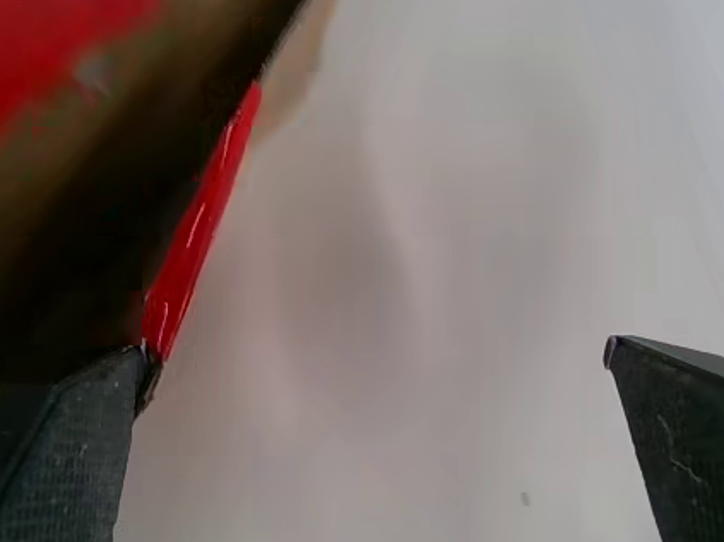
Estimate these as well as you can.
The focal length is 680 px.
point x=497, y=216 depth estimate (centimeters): 16.3
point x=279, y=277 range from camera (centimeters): 14.9
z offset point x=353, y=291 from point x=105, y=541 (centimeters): 6.7
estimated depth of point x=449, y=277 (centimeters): 15.4
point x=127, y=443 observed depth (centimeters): 9.2
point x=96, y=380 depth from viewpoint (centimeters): 8.1
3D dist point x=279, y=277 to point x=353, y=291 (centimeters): 1.6
